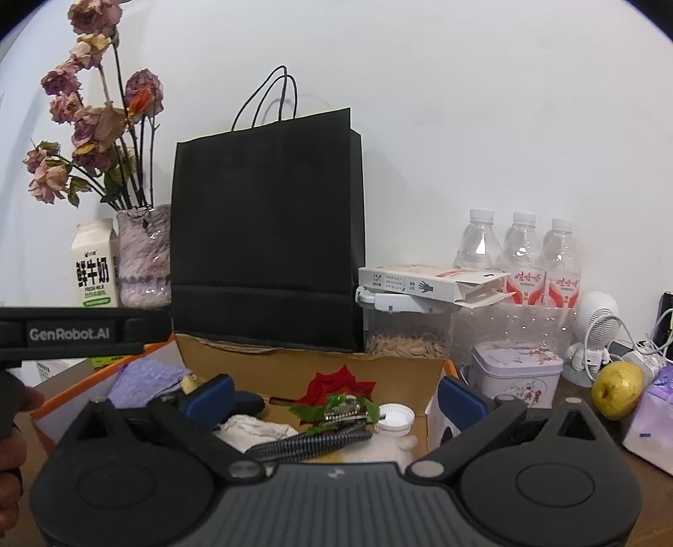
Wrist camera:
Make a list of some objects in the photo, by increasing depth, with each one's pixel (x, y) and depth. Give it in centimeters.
1. red artificial rose: [343, 381]; 21.3 cm
2. purple cloth: [143, 379]; 22.4 cm
3. cardboard box: [470, 289]; 27.7 cm
4. white round plastic container: [398, 420]; 28.2 cm
5. white round plastic container: [529, 372]; 28.4 cm
6. cardboard box: [282, 376]; 33.5 cm
7. plastic water bottle: [563, 266]; 33.7 cm
8. black paper bag: [268, 229]; 34.0 cm
9. clear plastic food container: [396, 325]; 34.8 cm
10. milk carton: [94, 249]; 36.1 cm
11. plastic water bottle: [522, 256]; 36.2 cm
12. plastic water bottle: [480, 248]; 36.8 cm

